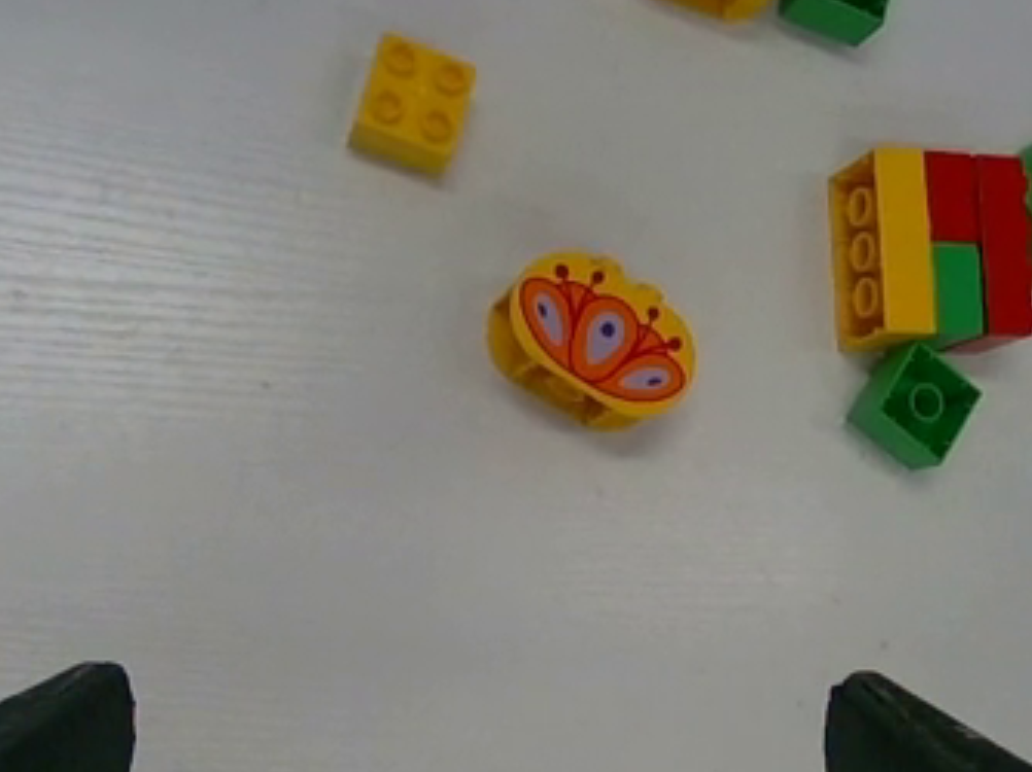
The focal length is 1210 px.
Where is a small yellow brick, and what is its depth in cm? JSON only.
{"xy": [412, 112], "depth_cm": 36.9}
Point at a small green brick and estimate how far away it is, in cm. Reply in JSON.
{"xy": [913, 406], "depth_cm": 42.0}
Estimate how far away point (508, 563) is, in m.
0.389
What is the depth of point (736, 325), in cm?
41.6
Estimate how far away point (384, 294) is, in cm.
38.3
